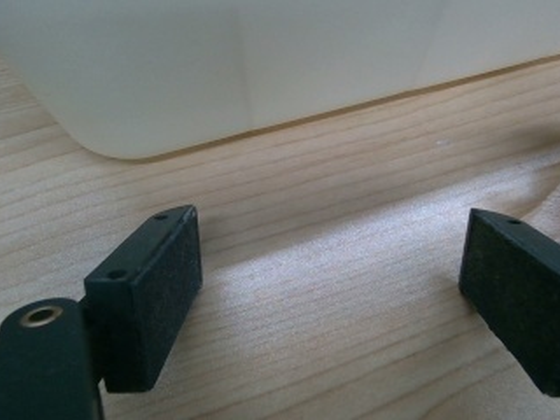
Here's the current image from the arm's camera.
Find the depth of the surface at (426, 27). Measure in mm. 105 millimeters
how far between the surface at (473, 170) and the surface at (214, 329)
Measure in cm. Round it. 9 centimeters
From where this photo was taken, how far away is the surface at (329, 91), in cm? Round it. 12 centimeters
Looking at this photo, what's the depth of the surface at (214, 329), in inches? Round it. 4 inches
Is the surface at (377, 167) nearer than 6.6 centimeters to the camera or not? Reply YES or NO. NO
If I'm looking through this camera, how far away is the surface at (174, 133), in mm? 113 millimeters
